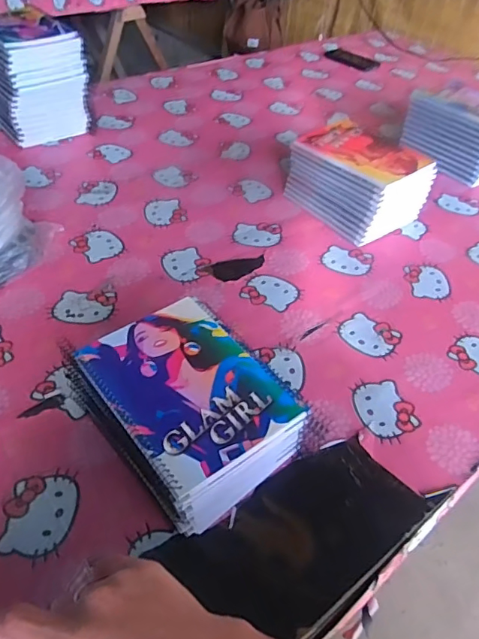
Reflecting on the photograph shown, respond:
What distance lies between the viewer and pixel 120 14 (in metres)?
2.324

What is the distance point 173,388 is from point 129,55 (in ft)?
8.278

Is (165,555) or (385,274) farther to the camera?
(385,274)

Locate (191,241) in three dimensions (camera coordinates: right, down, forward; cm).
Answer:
(-8.0, -13.1, 84.5)

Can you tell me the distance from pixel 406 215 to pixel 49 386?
0.675 meters

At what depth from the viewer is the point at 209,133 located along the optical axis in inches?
45.31

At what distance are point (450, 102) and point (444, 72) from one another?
65.5cm

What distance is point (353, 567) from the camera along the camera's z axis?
19.39 inches

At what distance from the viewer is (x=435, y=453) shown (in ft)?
1.924

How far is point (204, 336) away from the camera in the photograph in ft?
1.783

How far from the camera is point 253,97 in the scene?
1321 mm

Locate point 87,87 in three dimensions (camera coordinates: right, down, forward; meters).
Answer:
(-0.320, -0.488, 1.055)

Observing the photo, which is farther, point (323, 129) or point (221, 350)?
point (323, 129)

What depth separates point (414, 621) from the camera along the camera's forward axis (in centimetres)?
126.6

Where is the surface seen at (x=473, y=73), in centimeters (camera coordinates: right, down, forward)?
(70.4, -74.0, 150.6)

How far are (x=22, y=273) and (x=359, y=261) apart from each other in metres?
0.531

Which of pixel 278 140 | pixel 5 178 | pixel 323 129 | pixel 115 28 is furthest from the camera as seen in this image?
pixel 115 28

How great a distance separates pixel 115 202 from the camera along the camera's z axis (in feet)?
3.022

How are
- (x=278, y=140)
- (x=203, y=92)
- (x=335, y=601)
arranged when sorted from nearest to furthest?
(x=335, y=601)
(x=278, y=140)
(x=203, y=92)

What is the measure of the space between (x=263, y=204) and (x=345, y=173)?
0.185 m

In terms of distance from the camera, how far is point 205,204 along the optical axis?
3.060 feet

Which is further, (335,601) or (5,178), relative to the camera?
(5,178)

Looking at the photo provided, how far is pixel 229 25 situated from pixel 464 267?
2.075 meters
